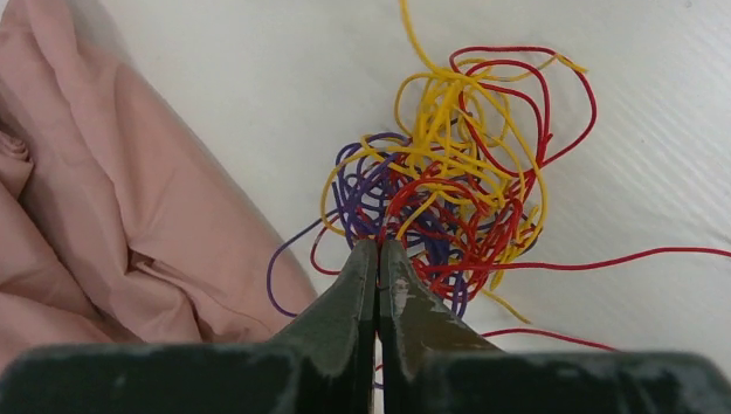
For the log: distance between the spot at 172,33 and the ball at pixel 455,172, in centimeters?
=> 17.9 centimetres.
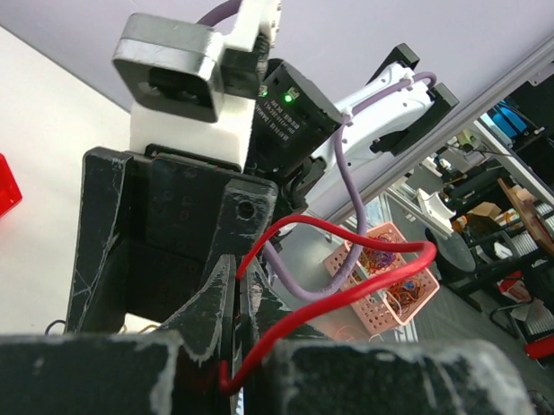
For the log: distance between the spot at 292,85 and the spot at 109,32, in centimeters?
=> 68.8 centimetres.
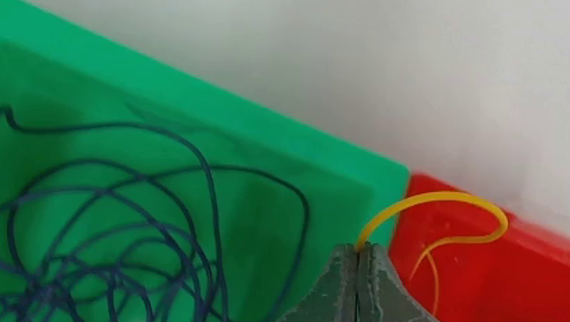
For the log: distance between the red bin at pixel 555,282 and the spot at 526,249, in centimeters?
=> 4.2 centimetres.
